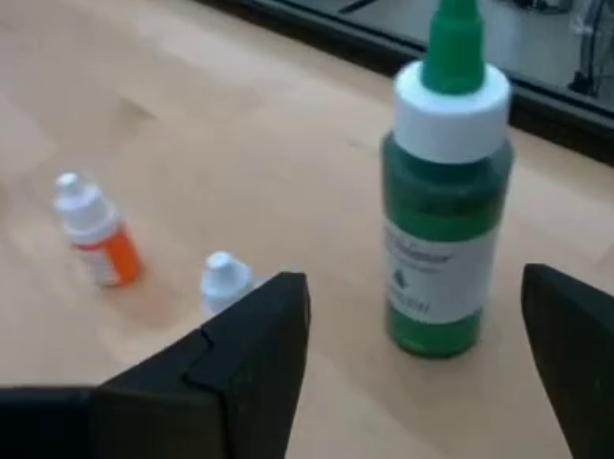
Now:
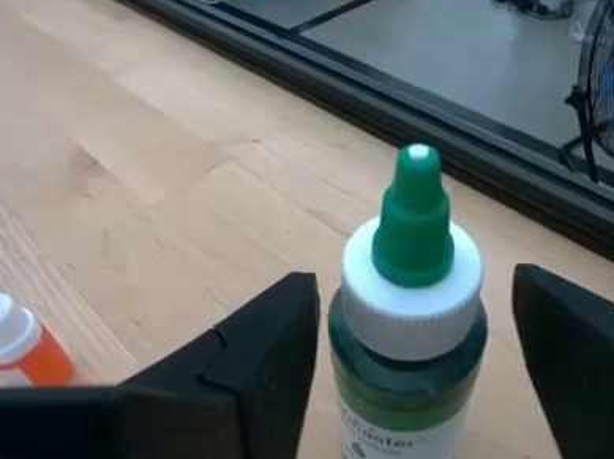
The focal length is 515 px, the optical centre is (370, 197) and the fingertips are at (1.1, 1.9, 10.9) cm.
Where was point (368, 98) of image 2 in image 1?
[389, 44]
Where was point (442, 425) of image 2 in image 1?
[474, 239]
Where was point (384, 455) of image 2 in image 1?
[422, 275]
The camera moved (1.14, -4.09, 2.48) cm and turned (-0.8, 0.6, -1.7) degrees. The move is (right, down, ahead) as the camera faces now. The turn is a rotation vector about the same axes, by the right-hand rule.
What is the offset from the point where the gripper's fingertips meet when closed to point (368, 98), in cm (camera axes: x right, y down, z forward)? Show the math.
Same point in image 1: (389, 44)
Lens distortion: small
Corrected for the turn = (389, 44) rotated by (0.8, -0.6, 1.7) degrees = (388, 37)
Disparity in y = 37 − 98 = -61 px
Pixels from centre = 37 − 197 = -160 px
Depth = (focal length × move down − pixels from centre × move ahead) / disparity = (515 × (-4.09) − (-160) × 2.48) / (-61) = (-2106.35 − (-396.8)) / (-61) = -1709.55 / (-61) = 28.0 cm
Right of the camera = (x − centre x) × depth / focal length = (368 − 370) × 28.0 / 515 = -0.1 cm
Down from the camera = (y − centre y) × depth / focal length = (98 − 197) × 28.0 / 515 = -5.4 cm
Offset = (right, down, depth) − fingertips = (-0.1, -5.4, 28.0) − (1.1, 1.9, 10.9) = (-1.2, -7.3, 17.1) cm
Between the fingers? no
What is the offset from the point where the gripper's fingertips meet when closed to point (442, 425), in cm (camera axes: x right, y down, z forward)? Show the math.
Same point in image 1: (474, 239)
Lens distortion: small
Corrected for the turn = (474, 239) rotated by (0.8, -0.6, 1.7) degrees = (467, 235)
Disparity in y = 235 − 425 = -190 px
Pixels from centre = 235 − 197 = 38 px
Depth = (focal length × move down − pixels from centre × move ahead) / disparity = (515 × (-4.09) − 38 × 2.48) / (-190) = (-2106.35 − 94.24) / (-190) = -2200.59 / (-190) = 11.6 cm
Right of the camera = (x − centre x) × depth / focal length = (442 − 370) × 11.6 / 515 = 1.6 cm
Down from the camera = (y − centre y) × depth / focal length = (425 − 197) × 11.6 / 515 = 5.1 cm
Offset = (right, down, depth) − fingertips = (1.6, 5.1, 11.6) − (1.1, 1.9, 10.9) = (0.5, 3.2, 0.7) cm
Between the fingers? no
